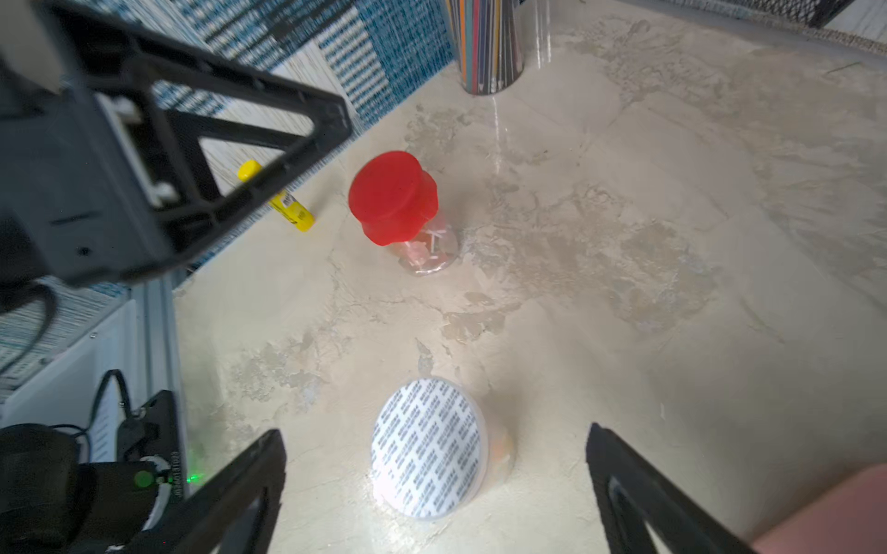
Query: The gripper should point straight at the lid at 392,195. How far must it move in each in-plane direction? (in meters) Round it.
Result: 0.04m left, 0.03m up
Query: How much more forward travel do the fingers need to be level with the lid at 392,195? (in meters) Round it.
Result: 0.17m
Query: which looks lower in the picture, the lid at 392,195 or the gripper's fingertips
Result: the gripper's fingertips
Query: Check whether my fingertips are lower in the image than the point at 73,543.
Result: no
